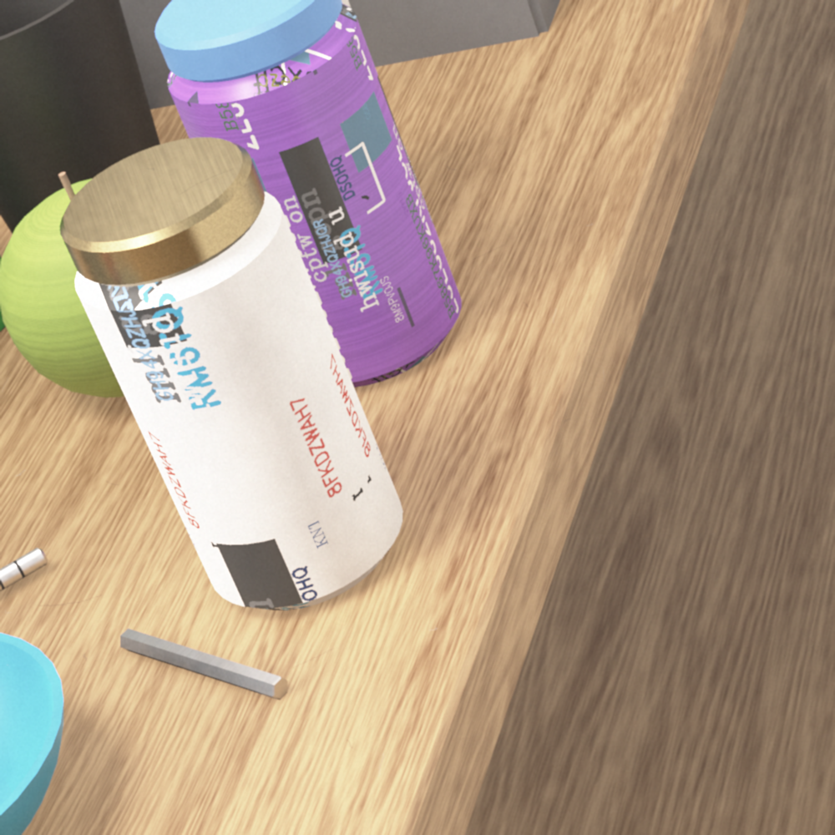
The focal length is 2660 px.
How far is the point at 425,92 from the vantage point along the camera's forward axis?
1070 millimetres

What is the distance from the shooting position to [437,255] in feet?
2.929

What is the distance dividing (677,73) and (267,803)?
0.392 meters

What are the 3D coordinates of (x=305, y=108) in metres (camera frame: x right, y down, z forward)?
(-0.035, -0.097, 0.838)

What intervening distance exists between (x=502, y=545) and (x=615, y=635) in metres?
1.190

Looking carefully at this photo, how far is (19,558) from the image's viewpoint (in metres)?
0.863

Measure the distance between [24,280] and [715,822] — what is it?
3.228ft

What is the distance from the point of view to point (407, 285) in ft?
2.887

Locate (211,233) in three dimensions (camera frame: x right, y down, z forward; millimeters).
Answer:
(-57, -51, 736)

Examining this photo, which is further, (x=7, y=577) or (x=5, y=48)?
(x=5, y=48)

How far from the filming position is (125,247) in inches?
28.89

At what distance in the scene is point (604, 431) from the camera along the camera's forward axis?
2200mm

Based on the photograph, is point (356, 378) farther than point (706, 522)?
No

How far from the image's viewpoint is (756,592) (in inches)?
77.30

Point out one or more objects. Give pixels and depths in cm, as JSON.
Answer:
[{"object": "jar", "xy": [232, 372], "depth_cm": 75.3}]

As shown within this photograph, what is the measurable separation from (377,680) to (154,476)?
0.162 m

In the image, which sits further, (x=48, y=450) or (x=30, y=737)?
(x=48, y=450)

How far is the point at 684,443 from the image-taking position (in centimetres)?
214.9
